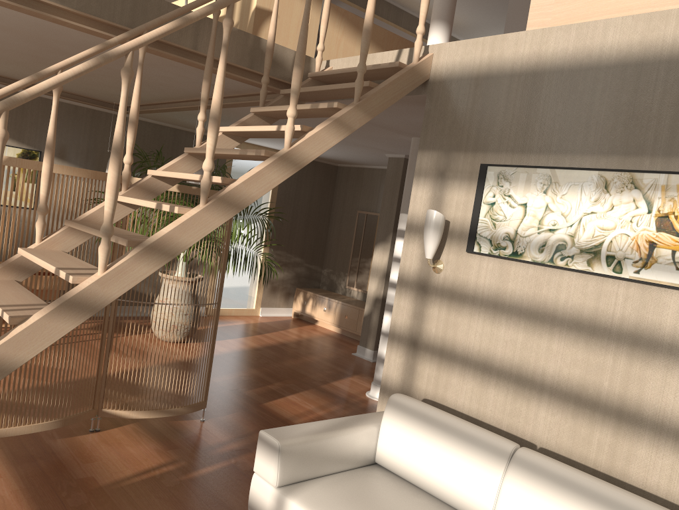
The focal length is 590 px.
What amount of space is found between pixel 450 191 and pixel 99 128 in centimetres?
486

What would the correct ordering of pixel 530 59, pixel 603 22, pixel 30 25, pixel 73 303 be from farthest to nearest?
1. pixel 30 25
2. pixel 530 59
3. pixel 603 22
4. pixel 73 303

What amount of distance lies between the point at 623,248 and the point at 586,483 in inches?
40.4

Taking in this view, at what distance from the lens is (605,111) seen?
8.99 ft

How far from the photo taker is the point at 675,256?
2.46m

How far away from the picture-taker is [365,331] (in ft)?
22.8

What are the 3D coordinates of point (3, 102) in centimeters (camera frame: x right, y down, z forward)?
(-120, -55, 211)

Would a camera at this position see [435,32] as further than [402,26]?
No

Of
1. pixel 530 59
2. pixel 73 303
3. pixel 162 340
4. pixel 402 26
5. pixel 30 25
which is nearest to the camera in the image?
pixel 73 303

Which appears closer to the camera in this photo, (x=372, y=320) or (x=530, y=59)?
(x=530, y=59)

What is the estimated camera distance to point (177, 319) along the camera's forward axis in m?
6.13

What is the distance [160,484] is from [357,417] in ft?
3.81

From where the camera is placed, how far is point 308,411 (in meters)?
4.77

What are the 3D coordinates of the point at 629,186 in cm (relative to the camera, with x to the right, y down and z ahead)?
(129, -31, 262)

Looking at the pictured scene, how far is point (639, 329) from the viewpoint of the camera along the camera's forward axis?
2562 millimetres

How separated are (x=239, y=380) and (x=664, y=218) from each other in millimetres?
3857

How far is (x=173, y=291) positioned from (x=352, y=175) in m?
3.70

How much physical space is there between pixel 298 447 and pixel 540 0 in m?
2.68

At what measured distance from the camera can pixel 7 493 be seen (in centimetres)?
290

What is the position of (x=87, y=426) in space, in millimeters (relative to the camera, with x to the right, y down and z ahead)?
(-1641, 1115, 3825)

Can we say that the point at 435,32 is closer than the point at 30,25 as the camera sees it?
No

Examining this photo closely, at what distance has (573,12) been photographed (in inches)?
122

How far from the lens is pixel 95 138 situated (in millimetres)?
6688
